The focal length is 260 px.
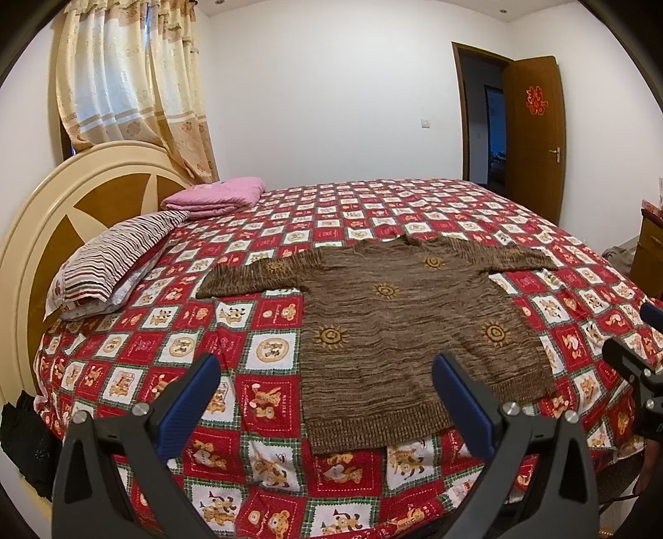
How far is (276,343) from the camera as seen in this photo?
0.39 m

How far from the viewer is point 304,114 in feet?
6.33

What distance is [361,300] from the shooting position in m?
0.45

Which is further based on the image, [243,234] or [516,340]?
[243,234]

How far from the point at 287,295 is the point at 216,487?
0.37m

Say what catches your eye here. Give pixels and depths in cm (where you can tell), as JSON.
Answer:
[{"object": "round headboard", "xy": [54, 216]}, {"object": "brown door", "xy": [534, 137]}, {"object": "striped pillow", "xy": [116, 257], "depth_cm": 50.4}, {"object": "folded pink blanket", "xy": [219, 194], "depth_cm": 118.4}, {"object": "small brown knitted sweater", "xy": [397, 331], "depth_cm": 37.7}]

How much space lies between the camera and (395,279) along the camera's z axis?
0.51m

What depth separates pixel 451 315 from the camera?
1.271 ft

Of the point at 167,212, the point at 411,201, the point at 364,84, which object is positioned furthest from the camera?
the point at 364,84

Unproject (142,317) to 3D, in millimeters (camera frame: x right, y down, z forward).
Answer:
(-410, 79, 464)

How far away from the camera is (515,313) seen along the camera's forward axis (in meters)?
0.36

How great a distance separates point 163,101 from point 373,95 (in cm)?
180.3

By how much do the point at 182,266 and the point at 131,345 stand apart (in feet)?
1.19

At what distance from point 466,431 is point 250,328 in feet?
1.29

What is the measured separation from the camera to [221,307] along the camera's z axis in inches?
18.75

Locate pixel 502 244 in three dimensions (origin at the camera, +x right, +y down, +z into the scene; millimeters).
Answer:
(524, -109, 600)

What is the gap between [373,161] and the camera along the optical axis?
219.9cm

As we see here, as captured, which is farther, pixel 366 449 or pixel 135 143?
pixel 135 143
